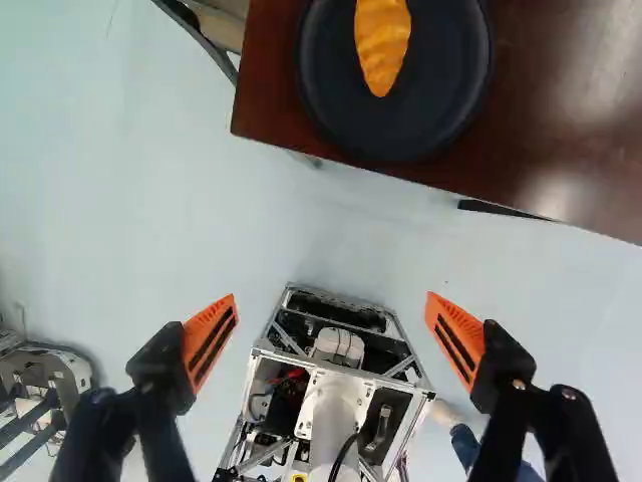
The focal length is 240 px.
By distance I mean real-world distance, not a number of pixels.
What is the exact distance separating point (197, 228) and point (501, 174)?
115.0cm

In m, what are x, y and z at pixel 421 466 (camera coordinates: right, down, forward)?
(0.520, 1.240, 1.345)

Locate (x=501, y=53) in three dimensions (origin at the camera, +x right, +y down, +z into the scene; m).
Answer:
(0.228, -0.263, 0.315)

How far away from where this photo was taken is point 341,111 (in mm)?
331

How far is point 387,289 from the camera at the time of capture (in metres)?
1.14

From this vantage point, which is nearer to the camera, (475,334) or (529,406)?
(529,406)

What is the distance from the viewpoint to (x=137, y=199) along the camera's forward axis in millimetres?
1088

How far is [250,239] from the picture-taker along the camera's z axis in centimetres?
110.4

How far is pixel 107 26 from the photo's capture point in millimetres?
912

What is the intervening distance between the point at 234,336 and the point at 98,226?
844mm

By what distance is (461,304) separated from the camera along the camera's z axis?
1149 millimetres

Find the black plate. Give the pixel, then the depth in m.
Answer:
(421,132), 0.334 m

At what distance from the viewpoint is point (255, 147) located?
1.00 metres

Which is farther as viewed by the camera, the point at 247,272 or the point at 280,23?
the point at 247,272

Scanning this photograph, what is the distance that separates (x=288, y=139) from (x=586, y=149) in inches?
17.04

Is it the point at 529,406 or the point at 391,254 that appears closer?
the point at 529,406

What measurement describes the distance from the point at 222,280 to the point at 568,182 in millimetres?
1224

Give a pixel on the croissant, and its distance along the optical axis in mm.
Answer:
[381,45], 276 mm

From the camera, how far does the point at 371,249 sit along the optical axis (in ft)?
3.59
